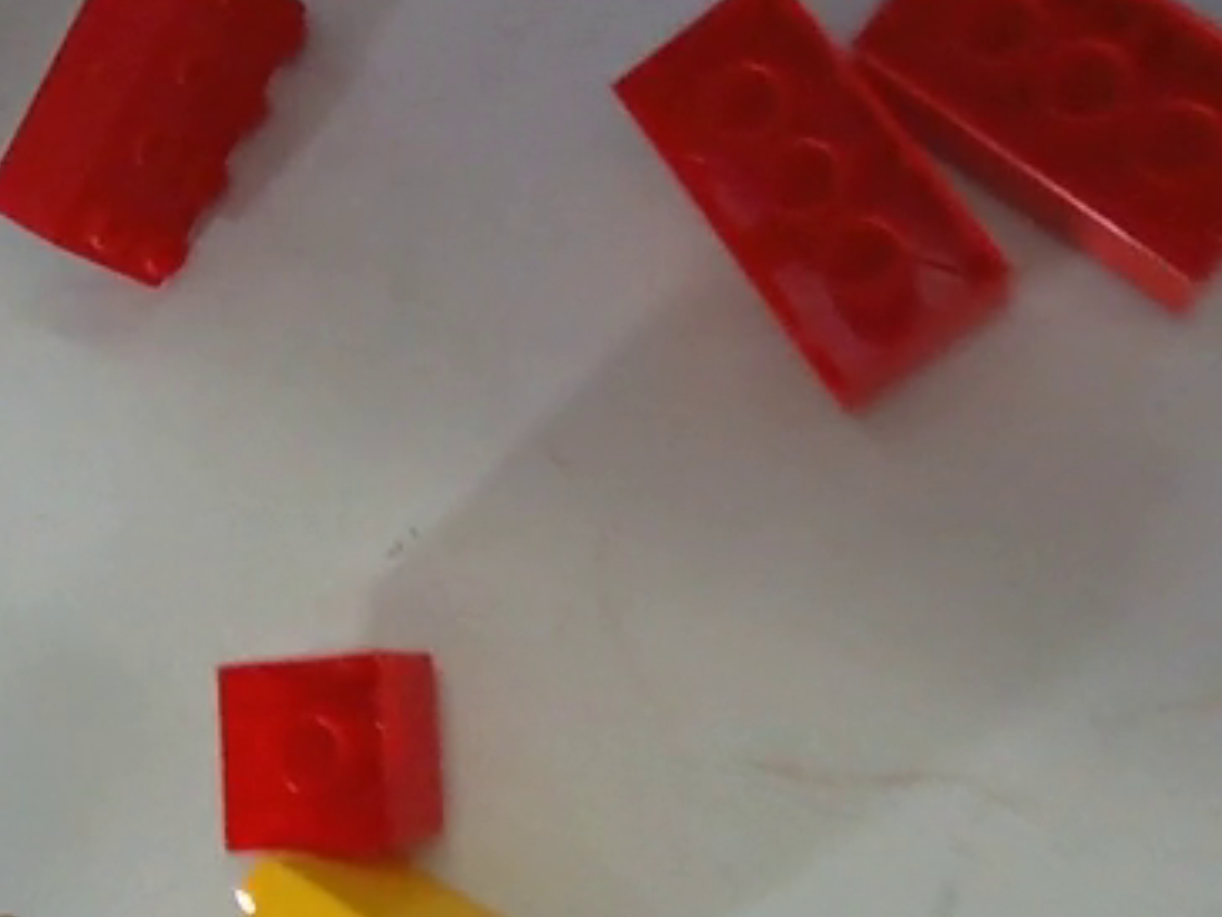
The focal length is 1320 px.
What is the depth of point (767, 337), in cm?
22.3
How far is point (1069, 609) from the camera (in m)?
0.20
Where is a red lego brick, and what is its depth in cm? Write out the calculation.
Position in the image: (840, 220)
Endpoints: (690, 27), (936, 350)
Apparent span = √((936 − 690)² + (350 − 27)²) = 406 px
True span ≈ 6.5 cm
Depth = focal length × true span / apparent span = 1320 × 6.5 / 406 = 21.1 cm
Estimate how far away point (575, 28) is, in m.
0.24
